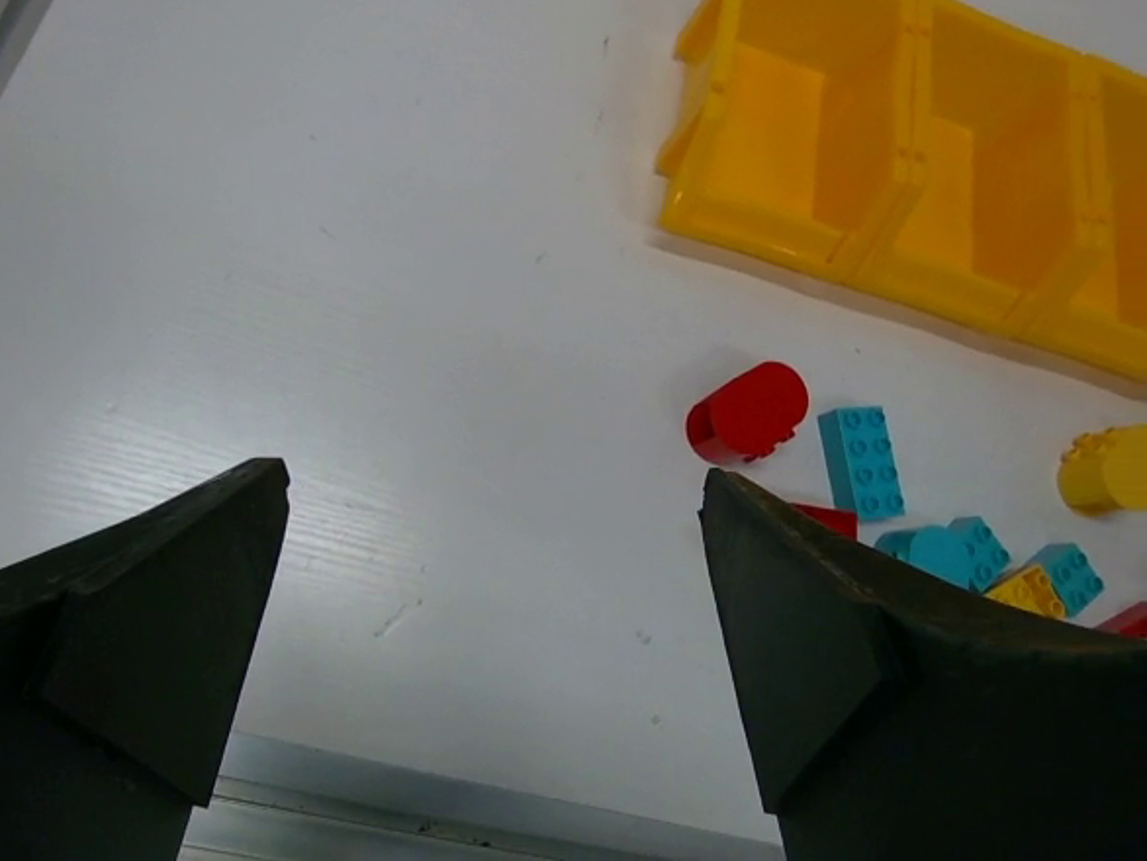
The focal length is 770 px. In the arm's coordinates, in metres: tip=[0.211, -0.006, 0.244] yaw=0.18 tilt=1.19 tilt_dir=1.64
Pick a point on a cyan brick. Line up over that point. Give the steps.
Cyan brick: pixel (858, 449)
Where the gripper would land: (385, 572)
Offset right in the picture ≈ 0.255 m
Offset up in the picture ≈ 0.072 m
Picture right, in the arm's axes = (cos(yaw), sin(yaw)) = (cos(0.18), sin(0.18)) = (0.984, 0.179)
Picture up, in the arm's axes = (-sin(yaw), cos(yaw)) = (-0.179, 0.984)
Move = offset right × picture right + offset up × picture up = 0.255 × (0.984, 0.179) + 0.072 × (-0.179, 0.984) = (0.238, 0.116) m
Target = tip + move = (0.211, -0.006) + (0.238, 0.116) = (0.449, 0.110) m
Distance to move = √(0.238² + 0.116²) = 0.265 m
Lined up before moving (within 0.02 m)? 0.265 ≥ 0.02, so no
